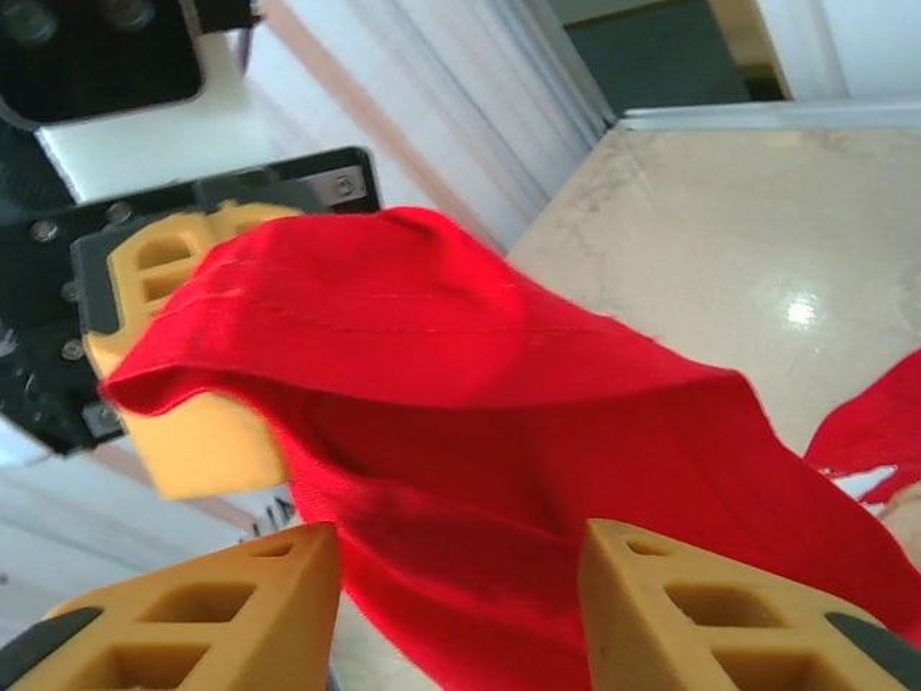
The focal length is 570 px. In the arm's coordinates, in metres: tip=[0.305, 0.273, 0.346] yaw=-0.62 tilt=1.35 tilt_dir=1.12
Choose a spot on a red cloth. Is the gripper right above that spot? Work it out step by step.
Red cloth: pixel (462, 366)
Spot straight below the gripper: (461, 546)
Gap right in the picture ≈ 0.020 m
Gap up in the picture ≈ 0.010 m
Picture right, in the arm's axes = (cos(yaw), sin(yaw)) = (cos(-0.62), sin(-0.62)) = (0.814, -0.581)
Picture up, in the arm's axes = (-sin(yaw), cos(yaw)) = (0.581, 0.814)
Move = gap right × picture right + gap up × picture up = 0.020 × (0.814, -0.581) + 0.010 × (0.581, 0.814) = (0.022, -0.003) m
Target = tip + move = (0.305, 0.273) + (0.022, -0.003) = (0.327, 0.270) m
Length of the move = √(0.022² + (-0.003)²) = 0.022 m
Lined up (within 0.02 m)? 0.022 ≥ 0.02, so no
